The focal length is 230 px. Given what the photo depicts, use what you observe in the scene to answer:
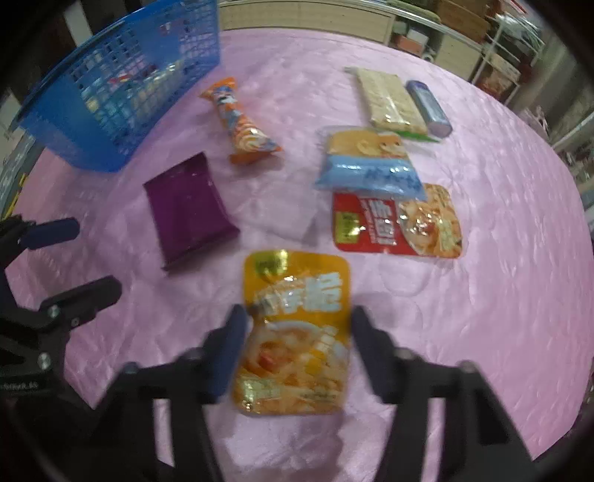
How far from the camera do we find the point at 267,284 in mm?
120

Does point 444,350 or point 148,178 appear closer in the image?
point 444,350

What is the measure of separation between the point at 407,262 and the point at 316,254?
59mm

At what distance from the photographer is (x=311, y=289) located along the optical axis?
12.1cm

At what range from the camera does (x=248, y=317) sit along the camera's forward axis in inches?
4.52

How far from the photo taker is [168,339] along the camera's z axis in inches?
4.53

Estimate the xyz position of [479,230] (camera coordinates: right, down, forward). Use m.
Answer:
(0.147, -0.017, 0.141)

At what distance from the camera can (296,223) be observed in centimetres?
14.0

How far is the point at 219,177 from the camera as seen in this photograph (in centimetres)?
15.1

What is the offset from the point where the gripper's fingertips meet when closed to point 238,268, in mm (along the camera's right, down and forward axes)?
(-36, -26, 1)

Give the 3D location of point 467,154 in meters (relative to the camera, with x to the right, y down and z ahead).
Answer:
(0.173, -0.099, 0.167)

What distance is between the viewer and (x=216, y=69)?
0.682ft

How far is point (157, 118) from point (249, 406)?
0.865ft

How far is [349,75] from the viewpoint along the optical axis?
200 millimetres

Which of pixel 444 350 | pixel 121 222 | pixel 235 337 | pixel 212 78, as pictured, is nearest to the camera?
pixel 235 337

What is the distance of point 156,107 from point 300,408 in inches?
11.10

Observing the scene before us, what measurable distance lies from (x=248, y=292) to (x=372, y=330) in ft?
0.223

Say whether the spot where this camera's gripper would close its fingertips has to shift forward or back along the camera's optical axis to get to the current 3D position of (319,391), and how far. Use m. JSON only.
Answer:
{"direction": "back", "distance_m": 0.026}

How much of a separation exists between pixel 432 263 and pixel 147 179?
8.89 inches

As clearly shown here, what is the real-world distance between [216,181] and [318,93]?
13.6cm

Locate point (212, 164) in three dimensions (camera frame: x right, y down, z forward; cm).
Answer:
(-6.5, -6.6, 15.5)

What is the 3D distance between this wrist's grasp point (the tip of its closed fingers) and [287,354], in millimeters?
28

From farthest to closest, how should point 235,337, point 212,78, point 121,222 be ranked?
point 212,78, point 121,222, point 235,337

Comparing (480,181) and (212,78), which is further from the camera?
(212,78)

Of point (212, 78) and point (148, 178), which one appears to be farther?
point (212, 78)

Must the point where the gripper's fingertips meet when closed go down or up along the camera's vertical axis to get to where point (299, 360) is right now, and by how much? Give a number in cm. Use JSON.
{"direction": "down", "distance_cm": 2.0}

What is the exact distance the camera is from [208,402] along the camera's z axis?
0.061 m
